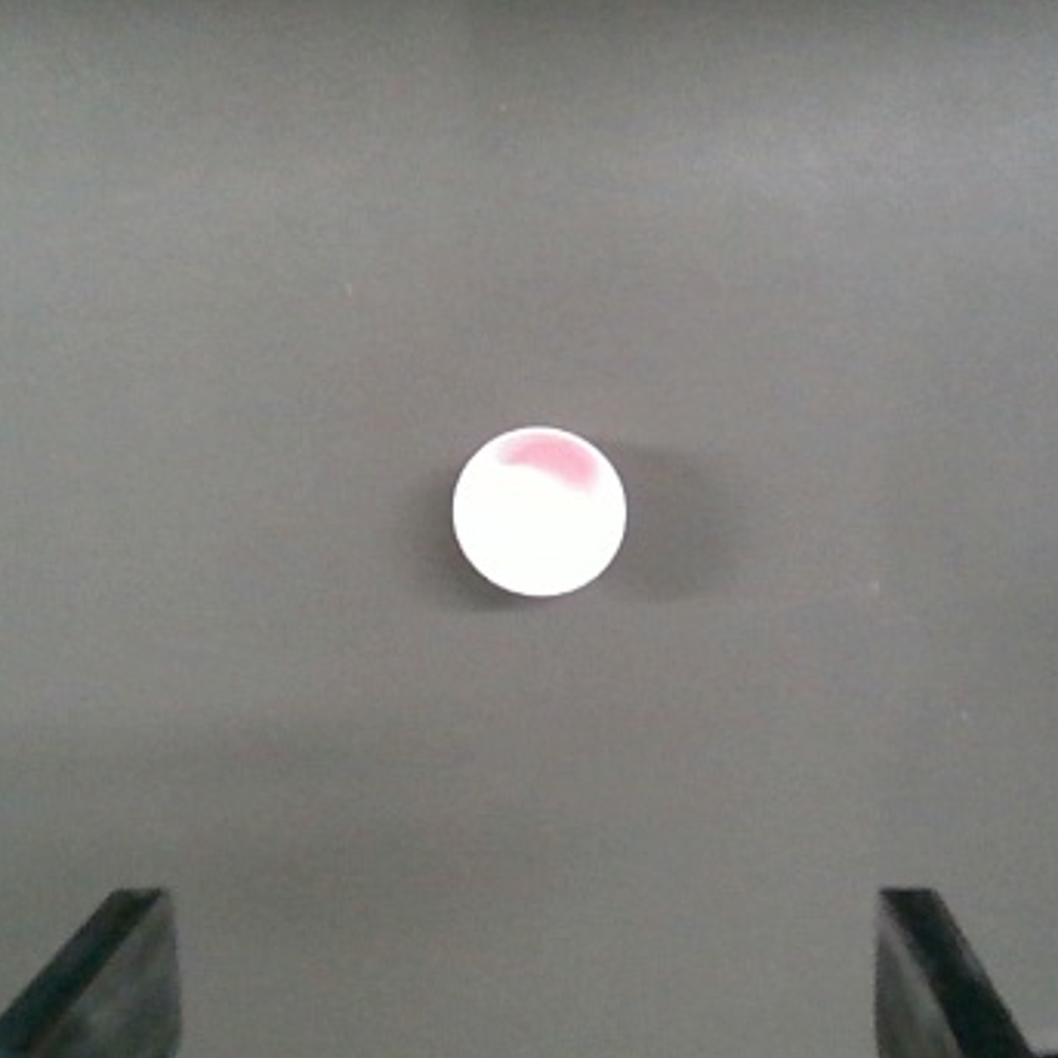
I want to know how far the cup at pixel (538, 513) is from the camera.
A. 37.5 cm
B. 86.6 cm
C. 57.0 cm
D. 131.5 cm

C

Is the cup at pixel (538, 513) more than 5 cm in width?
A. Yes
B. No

A

